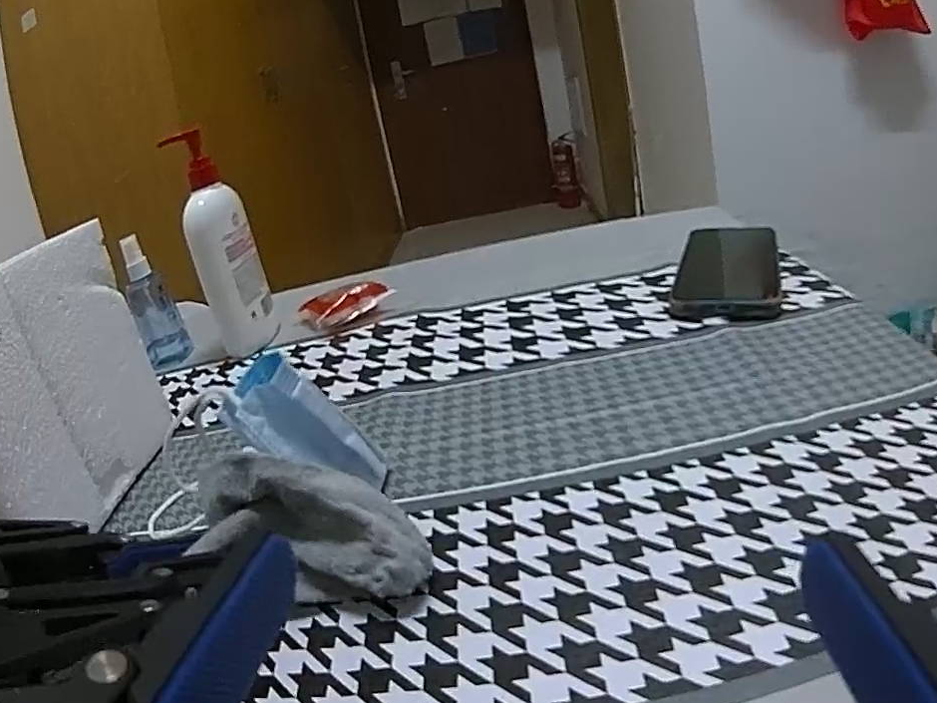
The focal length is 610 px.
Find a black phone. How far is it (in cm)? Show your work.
Position in the image: (731, 267)
Edges: (677, 273), (779, 273)
Span in the image = 779 - 677 = 102 px
Real span ~ 7.6 cm
Depth = focal length * real span / span in the image = 610 * 7.6 / 102 = 45.5 cm
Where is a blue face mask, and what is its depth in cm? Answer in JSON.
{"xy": [276, 411], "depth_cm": 23.7}
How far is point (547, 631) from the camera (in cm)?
20.1
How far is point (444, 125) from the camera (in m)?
3.708
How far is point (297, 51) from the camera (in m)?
2.204
